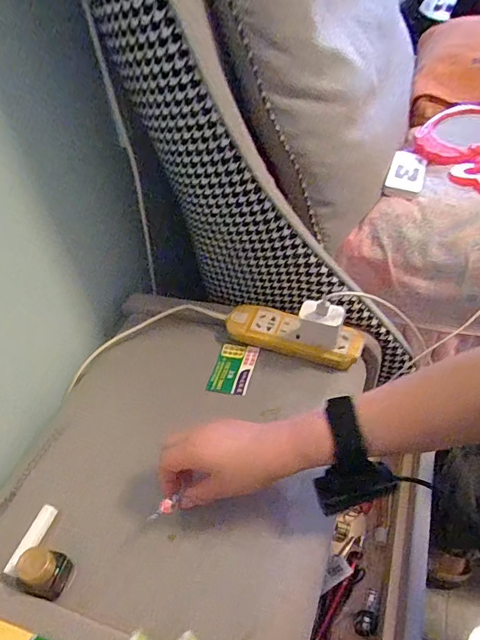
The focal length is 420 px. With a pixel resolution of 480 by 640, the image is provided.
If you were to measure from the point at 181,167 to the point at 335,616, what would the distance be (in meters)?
0.569

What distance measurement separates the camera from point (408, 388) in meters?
0.347

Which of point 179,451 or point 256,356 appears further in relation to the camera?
point 256,356

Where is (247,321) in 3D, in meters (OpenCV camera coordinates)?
(0.010, 0.008, 0.583)

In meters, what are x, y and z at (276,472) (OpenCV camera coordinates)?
(0.031, 0.132, 0.344)

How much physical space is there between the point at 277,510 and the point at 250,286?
0.324 meters

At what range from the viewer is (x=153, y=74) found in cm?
46.1

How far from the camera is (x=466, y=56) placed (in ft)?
3.155

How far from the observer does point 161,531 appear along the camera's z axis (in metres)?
0.392

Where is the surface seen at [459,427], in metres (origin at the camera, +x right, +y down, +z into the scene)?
(0.180, 0.091, 0.338)

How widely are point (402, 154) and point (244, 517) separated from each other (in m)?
0.662

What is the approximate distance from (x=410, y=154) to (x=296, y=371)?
47.4cm

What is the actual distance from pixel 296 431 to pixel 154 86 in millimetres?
370

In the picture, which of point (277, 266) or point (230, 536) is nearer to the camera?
point (230, 536)

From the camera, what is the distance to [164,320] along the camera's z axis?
630mm

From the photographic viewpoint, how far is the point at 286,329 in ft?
1.860

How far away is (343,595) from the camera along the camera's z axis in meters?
0.479

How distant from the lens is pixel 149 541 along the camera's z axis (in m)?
0.385

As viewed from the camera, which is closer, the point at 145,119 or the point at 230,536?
the point at 230,536

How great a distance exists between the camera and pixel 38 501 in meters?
0.421

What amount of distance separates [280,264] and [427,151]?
1.357 feet

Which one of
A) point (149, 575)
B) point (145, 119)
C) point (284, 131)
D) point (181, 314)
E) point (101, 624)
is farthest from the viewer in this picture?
point (181, 314)

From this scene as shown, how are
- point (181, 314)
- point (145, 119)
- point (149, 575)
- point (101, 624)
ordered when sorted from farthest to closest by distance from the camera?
1. point (181, 314)
2. point (145, 119)
3. point (149, 575)
4. point (101, 624)
